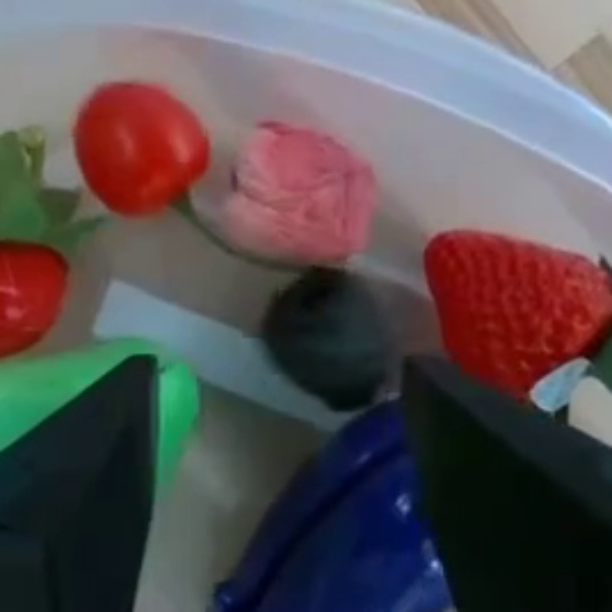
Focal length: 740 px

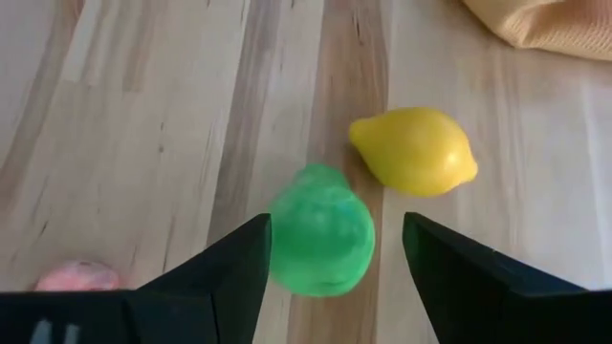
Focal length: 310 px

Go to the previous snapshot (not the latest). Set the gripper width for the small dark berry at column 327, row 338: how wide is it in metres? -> 0.027 m
